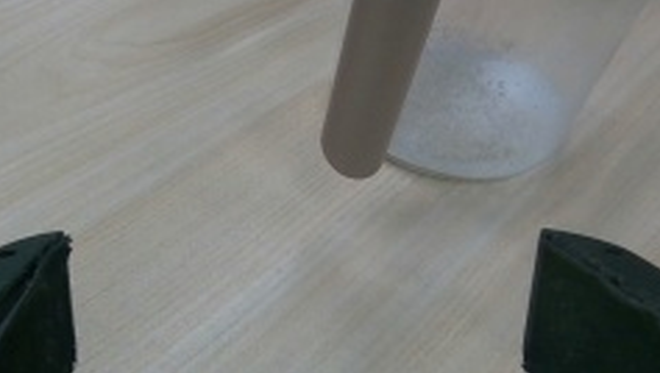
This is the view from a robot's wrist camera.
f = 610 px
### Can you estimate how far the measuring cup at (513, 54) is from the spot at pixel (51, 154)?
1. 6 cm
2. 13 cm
2

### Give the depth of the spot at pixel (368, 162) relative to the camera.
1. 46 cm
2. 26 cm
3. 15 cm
3

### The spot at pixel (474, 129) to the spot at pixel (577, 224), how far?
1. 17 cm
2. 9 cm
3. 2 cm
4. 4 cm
4

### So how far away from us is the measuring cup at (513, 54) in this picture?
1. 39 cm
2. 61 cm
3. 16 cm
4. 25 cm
3

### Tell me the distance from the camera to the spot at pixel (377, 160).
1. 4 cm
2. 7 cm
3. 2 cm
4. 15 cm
4

